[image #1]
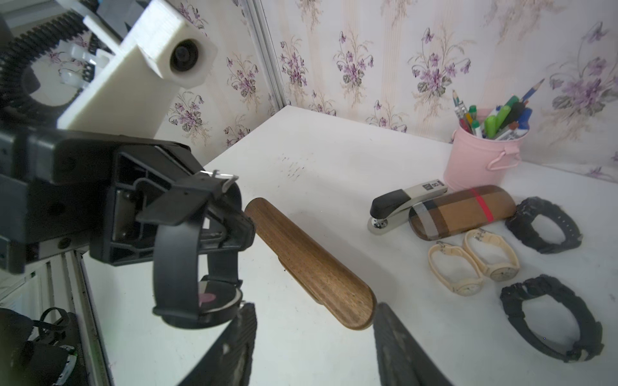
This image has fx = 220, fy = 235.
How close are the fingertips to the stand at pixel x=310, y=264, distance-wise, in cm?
19.1
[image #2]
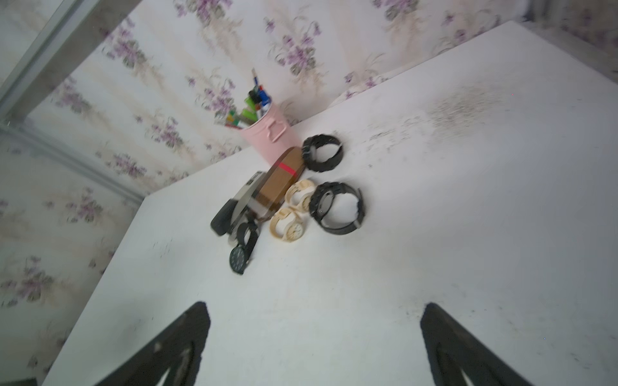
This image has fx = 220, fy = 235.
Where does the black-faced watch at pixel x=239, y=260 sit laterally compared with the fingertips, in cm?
12.6 to the left
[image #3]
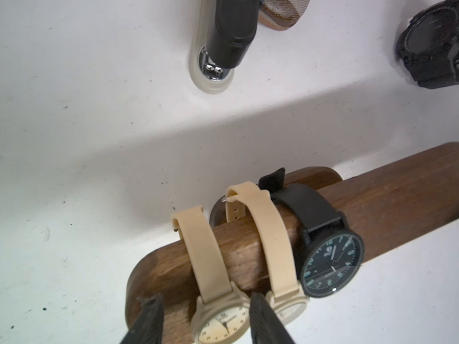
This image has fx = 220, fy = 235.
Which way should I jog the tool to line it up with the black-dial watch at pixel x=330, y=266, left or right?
right
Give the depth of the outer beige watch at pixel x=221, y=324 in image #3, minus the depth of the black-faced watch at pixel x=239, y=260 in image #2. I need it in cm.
-27.3
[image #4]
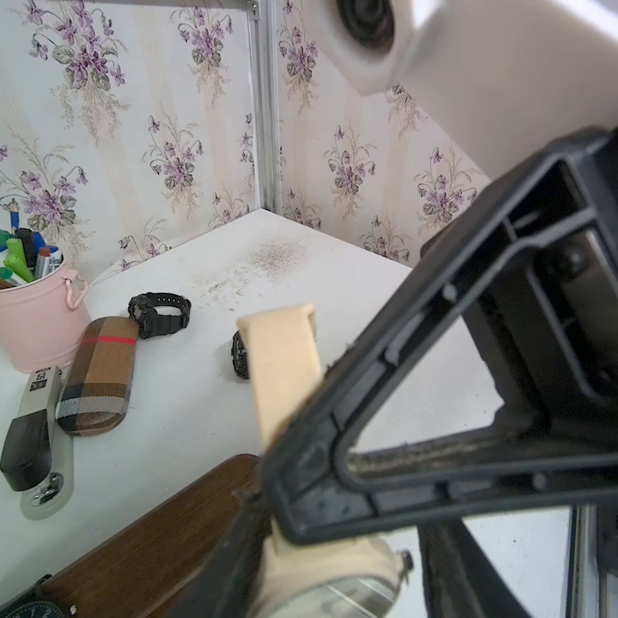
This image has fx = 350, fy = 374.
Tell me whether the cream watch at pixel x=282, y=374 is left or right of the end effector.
left
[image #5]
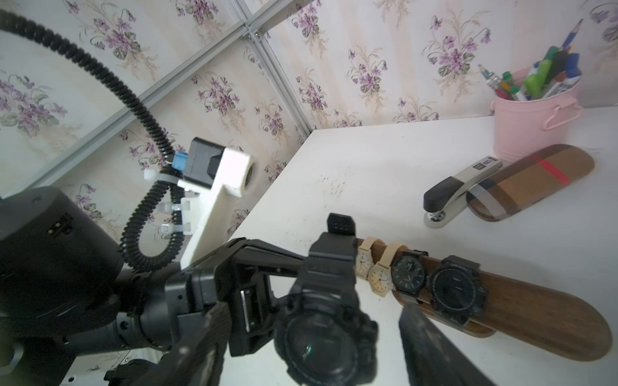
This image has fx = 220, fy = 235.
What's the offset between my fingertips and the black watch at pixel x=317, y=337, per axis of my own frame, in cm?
0.2 to the right; 1.5 down; 0.0 forward
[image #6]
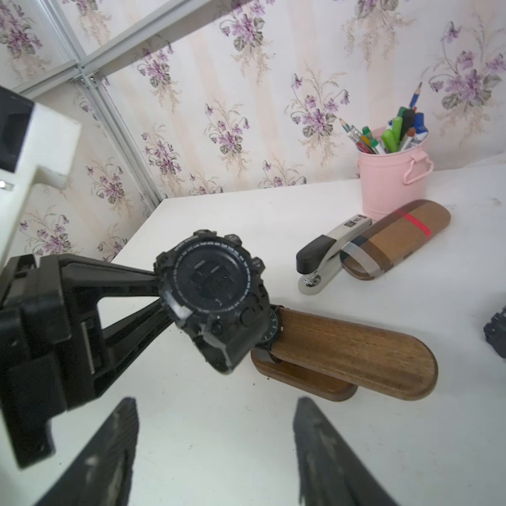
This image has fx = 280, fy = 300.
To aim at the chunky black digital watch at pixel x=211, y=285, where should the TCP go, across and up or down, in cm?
0.1 to the left; 1.4 up
